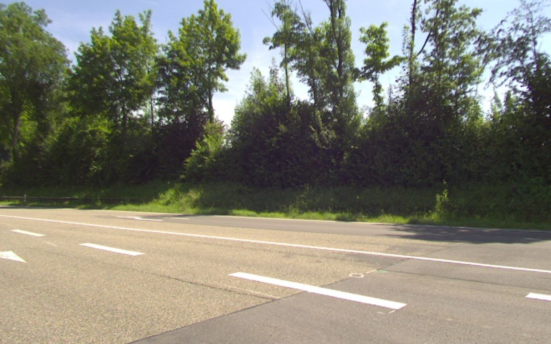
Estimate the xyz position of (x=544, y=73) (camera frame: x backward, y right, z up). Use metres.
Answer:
(-18.17, 11.08, 3.96)

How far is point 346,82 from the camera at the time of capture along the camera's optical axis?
25379 mm

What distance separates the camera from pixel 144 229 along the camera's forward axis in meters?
15.2

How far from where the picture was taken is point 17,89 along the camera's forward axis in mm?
51054

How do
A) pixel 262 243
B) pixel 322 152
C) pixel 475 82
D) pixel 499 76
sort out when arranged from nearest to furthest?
pixel 262 243 → pixel 499 76 → pixel 475 82 → pixel 322 152

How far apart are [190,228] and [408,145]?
11493 millimetres

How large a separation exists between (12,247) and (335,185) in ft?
50.7

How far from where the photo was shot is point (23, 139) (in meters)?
58.3

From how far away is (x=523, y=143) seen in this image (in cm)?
1798

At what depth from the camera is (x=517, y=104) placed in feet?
62.0

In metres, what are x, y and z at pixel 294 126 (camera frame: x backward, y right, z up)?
(-27.72, 1.16, 2.69)

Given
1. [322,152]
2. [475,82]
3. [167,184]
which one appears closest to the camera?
[475,82]

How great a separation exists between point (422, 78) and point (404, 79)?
0.87m

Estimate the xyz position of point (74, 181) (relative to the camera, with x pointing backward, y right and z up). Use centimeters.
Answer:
(-4448, -1918, -91)

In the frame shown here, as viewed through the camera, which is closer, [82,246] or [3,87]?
[82,246]

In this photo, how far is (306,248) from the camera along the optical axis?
969cm

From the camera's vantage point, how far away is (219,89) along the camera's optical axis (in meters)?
38.4

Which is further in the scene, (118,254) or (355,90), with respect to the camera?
(355,90)

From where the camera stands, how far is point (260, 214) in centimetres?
2185

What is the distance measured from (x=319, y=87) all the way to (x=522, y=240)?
16.4m

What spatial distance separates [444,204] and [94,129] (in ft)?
111

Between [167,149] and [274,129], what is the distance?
10.8 metres

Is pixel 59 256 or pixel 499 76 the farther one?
pixel 499 76
